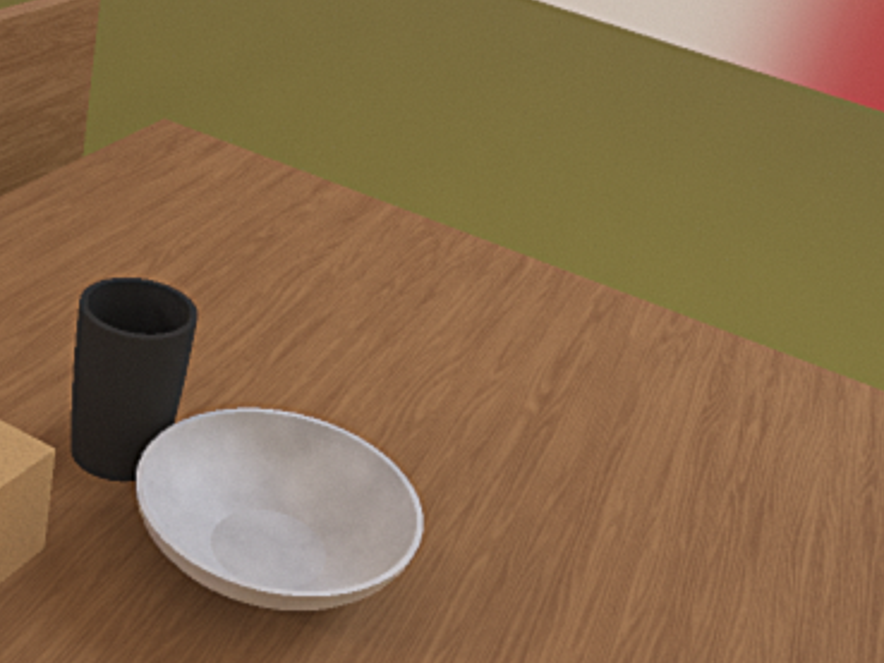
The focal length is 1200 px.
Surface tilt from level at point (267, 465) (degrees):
35
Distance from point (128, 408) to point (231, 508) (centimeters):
9.4
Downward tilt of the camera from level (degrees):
28
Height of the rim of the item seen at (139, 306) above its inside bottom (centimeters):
10.5
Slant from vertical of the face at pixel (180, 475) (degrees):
50
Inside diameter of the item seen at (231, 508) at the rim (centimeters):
16.7
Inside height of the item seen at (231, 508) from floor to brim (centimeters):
4.4
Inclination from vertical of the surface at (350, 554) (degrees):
62
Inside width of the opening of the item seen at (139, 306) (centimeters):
6.4
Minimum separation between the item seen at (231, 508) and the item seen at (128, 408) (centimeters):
0.7
